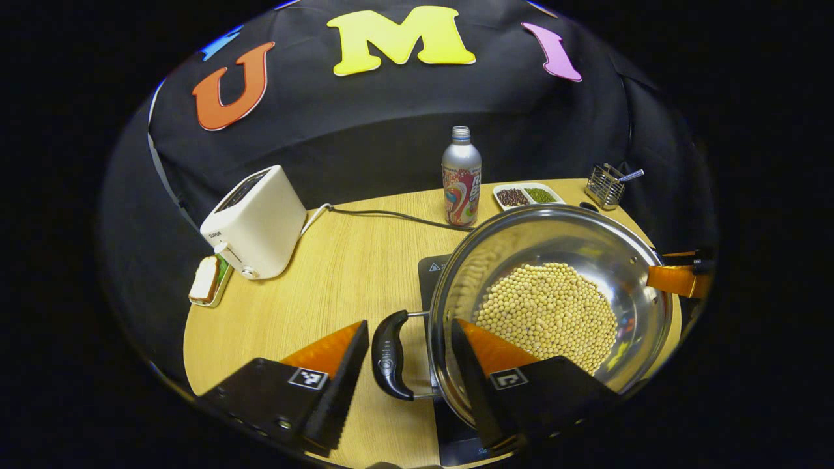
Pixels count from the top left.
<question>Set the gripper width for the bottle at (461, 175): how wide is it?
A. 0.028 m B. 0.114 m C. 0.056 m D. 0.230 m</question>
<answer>C. 0.056 m</answer>
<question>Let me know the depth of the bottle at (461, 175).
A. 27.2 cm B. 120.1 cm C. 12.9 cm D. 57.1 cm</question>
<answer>A. 27.2 cm</answer>
